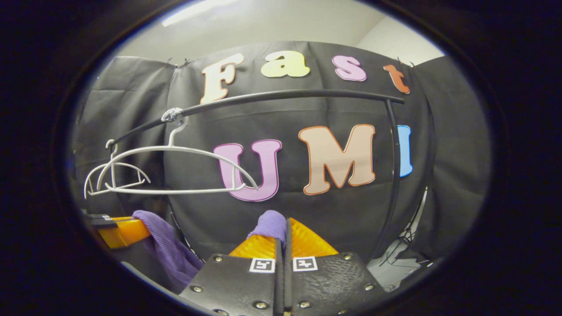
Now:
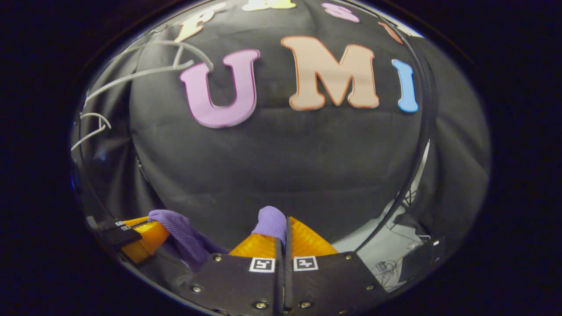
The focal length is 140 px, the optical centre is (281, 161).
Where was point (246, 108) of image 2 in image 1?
[271, 191]
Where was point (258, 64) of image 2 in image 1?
[280, 154]
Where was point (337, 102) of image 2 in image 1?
[339, 186]
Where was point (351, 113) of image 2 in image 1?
[351, 189]
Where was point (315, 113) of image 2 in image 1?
[322, 194]
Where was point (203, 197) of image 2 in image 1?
[228, 247]
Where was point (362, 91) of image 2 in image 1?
[361, 172]
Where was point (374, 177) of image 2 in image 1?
[369, 234]
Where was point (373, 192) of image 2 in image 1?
[369, 244]
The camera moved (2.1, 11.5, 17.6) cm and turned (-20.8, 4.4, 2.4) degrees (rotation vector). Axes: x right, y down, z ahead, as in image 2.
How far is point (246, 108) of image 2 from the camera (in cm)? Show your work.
Match in image 1: (271, 191)
Lens distortion: too large to triangulate
Estimated depth ≈ 39.5 cm
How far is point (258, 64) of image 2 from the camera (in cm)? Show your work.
Match in image 1: (280, 154)
Lens distortion: too large to triangulate
Estimated depth ≈ 32.6 cm
